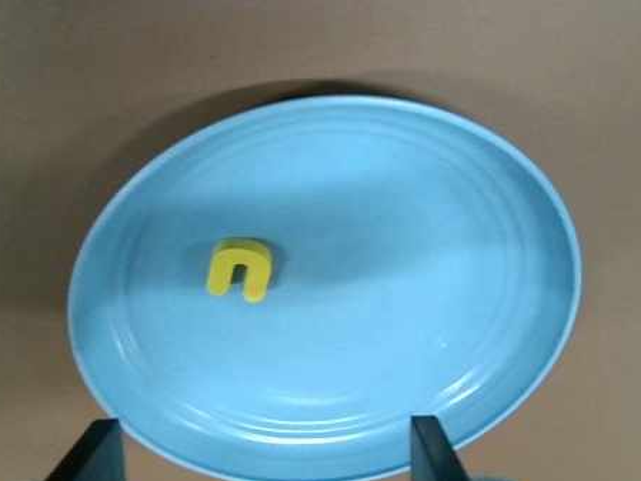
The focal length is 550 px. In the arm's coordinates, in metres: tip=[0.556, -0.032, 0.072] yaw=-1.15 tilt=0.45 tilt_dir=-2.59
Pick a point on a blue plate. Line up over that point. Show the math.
Blue plate: at (423, 291)
Where the gripper would land: (264, 294)
Offset right in the image ≈ 0.068 m
Offset up in the image ≈ -0.011 m
Image right, in the arm's axes = (cos(yaw), sin(yaw)) = (cos(-1.15), sin(-1.15)) = (0.408, -0.913)
Image up, in the arm's axes = (-sin(yaw), cos(yaw)) = (0.913, 0.408)
Move = offset right × image right + offset up × image up = 0.068 × (0.408, -0.913) + (-0.011) × (0.913, 0.408) = (0.018, -0.067) m
Target = tip + move = (0.556, -0.032) + (0.018, -0.067) = (0.574, -0.099) m
Length of the move = √(0.018² + (-0.067)²) = 0.069 m
Lined up already (within 0.02 m)? 0.069 ≥ 0.02, so no
